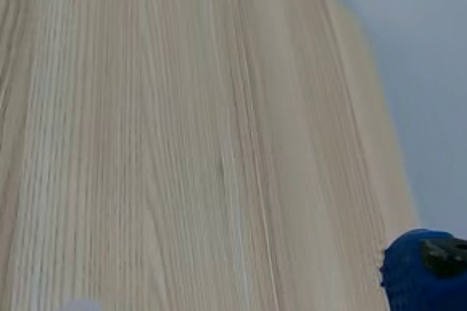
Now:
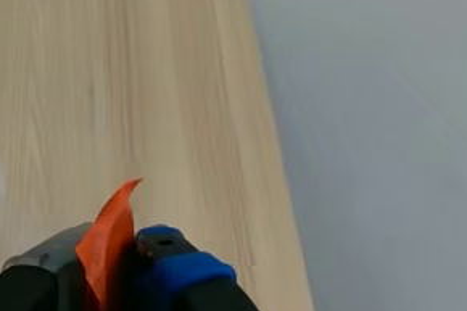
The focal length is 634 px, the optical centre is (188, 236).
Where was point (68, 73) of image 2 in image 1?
[190, 138]
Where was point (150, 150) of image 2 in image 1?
[295, 252]
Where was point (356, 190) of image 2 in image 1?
out of view
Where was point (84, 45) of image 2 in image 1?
[206, 98]
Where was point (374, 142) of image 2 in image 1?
out of view
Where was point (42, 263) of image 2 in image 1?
on the gripper
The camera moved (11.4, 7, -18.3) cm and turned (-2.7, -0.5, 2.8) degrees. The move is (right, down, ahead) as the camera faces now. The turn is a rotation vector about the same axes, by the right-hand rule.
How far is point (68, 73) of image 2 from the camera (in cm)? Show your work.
Match in image 1: (190, 138)
Lens distortion: small
Corrected for the turn = (190, 138) rotated by (2.7, 0.5, -2.8) degrees = (190, 107)
Shift in x = 190 - 68 = 122 px
Pixels from centre = 190 - 188 = 2 px
Depth = (focal length × move right - pixels from centre × move ahead) / shift = (634 × 11.4 - 2 × (-18.3)) / 122 = (7227.6 - (-36.6)) / 122 = 7264.2 / 122 = 59.5 cm
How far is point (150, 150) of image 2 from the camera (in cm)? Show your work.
Match in image 1: (295, 252)
Lens distortion: small
Corrected for the turn = (295, 252) rotated by (2.7, 0.5, -2.8) degrees = (301, 217)
Shift in x = 301 - 150 = 151 px
Pixels from centre = 301 - 188 = 113 px
Depth = (focal length × move right - pixels from centre × move ahead) / shift = (634 × 11.4 - 113 × (-18.3)) / 151 = (7227.6 - (-2067.9)) / 151 = 9295.5 / 151 = 61.6 cm
